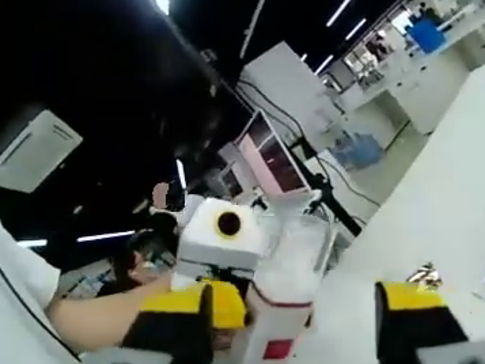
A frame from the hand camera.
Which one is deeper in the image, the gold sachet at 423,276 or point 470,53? point 470,53
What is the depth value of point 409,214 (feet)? around 1.7 feet
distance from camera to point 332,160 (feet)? around 7.5 feet
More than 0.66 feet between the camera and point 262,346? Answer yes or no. no
